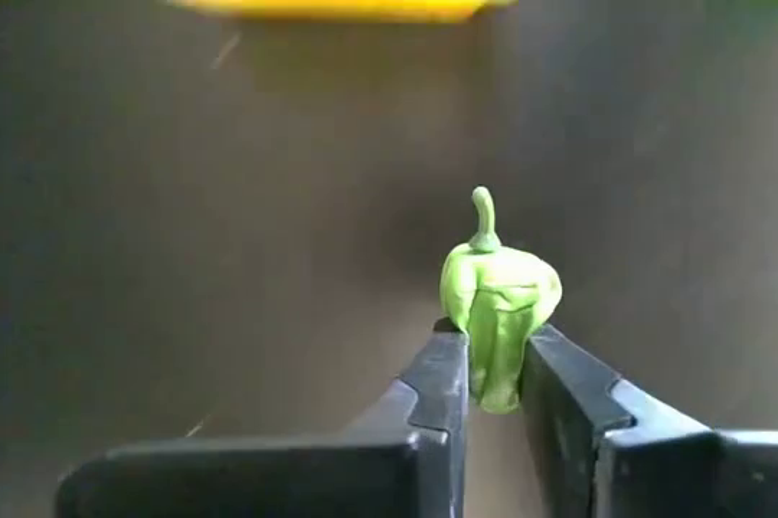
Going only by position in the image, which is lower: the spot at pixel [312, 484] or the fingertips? In the image, the spot at pixel [312, 484] appears lower than the fingertips.
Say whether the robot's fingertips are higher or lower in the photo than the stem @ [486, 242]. In the photo, the robot's fingertips appear lower than the stem @ [486, 242].
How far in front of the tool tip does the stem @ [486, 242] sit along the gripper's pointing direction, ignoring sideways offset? Moving straight along its axis, the tool tip reaches the level of the stem @ [486, 242] after 6 mm.
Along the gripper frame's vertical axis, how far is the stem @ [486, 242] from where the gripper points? The up/down offset of the stem @ [486, 242] from the tool axis, in gripper coordinates, is 22 mm up.
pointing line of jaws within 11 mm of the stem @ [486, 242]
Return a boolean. False
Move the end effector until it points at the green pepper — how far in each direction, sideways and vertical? For a straight-on approach to the green pepper, shift the end effector 2 mm to the left and 16 mm up.
